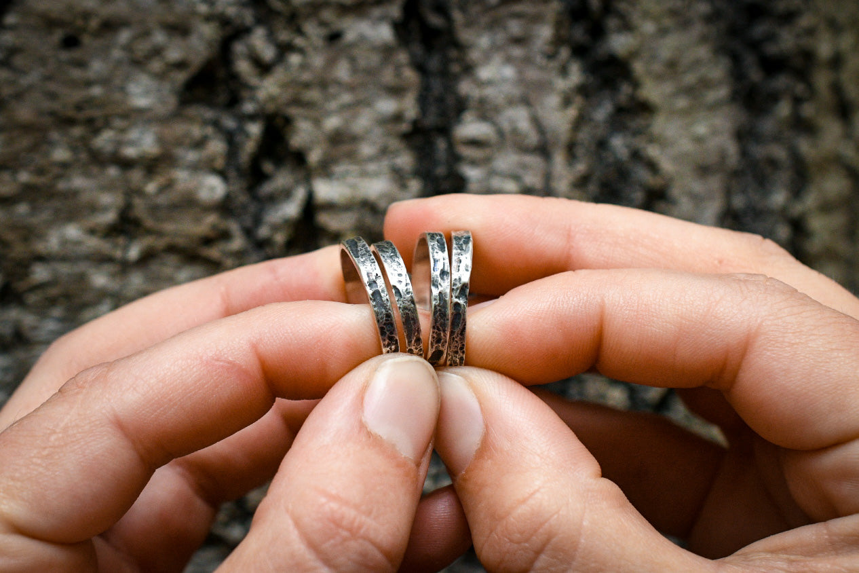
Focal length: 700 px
**What is the true length of the thin silver band at (459,294), not its size in pixels? Roughly is fine. Spell it out.**
two centimetres

